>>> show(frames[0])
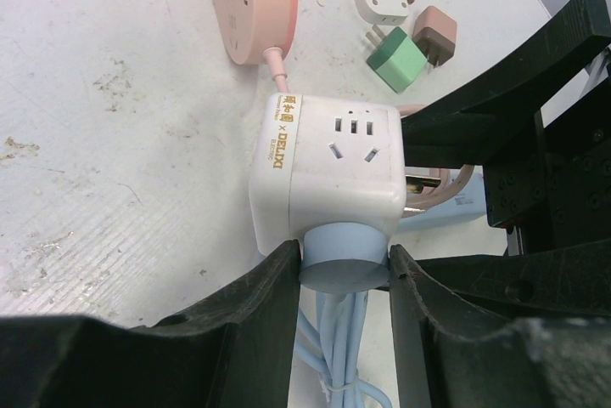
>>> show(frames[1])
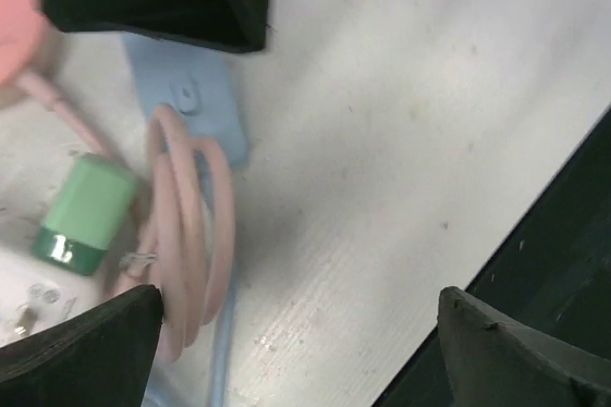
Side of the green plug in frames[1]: left.
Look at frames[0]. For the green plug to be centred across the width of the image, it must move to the left.
